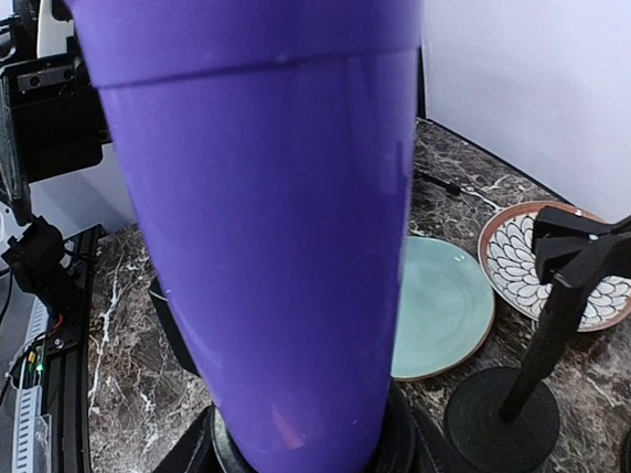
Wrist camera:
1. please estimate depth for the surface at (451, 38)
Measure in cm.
60.5
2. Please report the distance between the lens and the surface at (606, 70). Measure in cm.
35.2
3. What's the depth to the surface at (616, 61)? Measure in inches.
13.1
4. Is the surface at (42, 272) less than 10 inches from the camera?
no
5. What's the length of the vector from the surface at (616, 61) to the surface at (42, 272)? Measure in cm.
79.4
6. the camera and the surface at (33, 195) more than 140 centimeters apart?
no
